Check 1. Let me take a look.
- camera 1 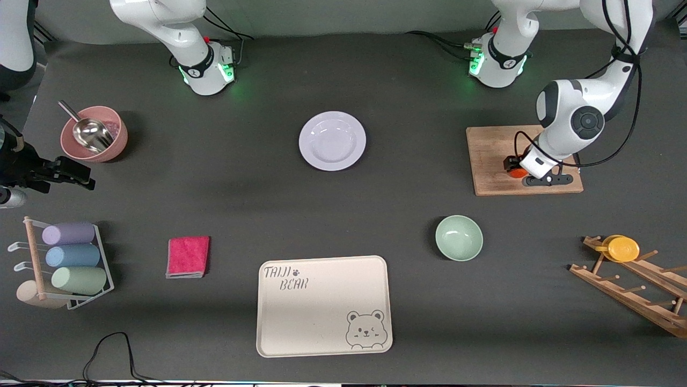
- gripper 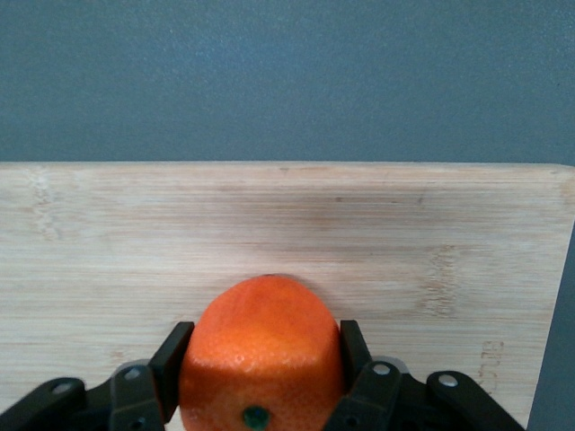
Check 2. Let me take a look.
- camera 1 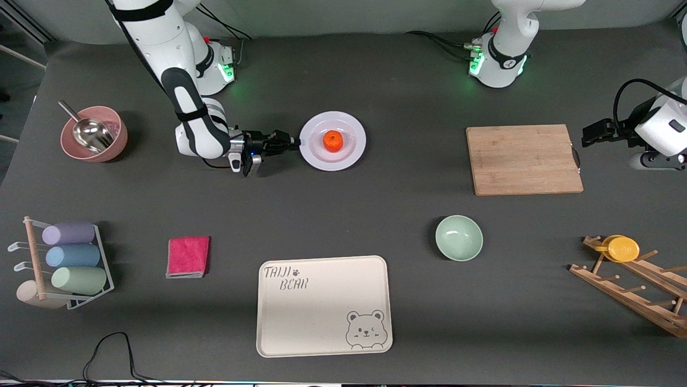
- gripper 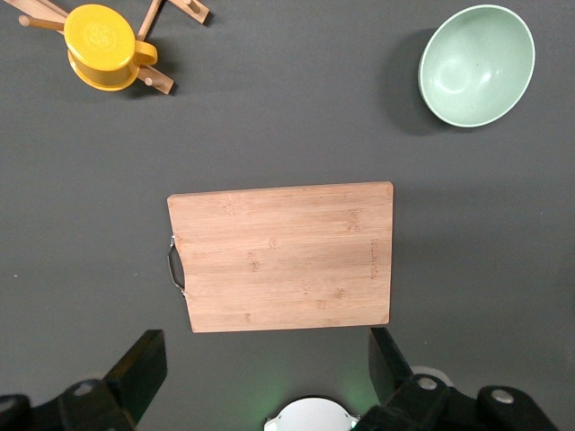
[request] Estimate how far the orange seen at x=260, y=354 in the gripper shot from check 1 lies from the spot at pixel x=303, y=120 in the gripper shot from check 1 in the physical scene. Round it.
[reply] 10 centimetres
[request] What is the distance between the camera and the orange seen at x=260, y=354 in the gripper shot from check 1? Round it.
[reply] 12 centimetres
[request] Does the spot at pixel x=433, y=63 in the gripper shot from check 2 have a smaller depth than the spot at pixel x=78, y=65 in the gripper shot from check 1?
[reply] no
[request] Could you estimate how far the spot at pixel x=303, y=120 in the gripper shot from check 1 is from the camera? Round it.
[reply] 16 centimetres
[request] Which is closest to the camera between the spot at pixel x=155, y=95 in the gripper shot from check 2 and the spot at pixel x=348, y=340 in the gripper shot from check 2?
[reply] the spot at pixel x=155, y=95 in the gripper shot from check 2
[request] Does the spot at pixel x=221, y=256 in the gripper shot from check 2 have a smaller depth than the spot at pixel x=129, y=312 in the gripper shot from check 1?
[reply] no
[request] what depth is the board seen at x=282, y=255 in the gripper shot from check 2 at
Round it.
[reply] 53 centimetres
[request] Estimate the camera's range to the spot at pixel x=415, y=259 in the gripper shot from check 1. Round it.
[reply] 16 centimetres
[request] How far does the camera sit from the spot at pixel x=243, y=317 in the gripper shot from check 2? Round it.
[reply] 57 centimetres
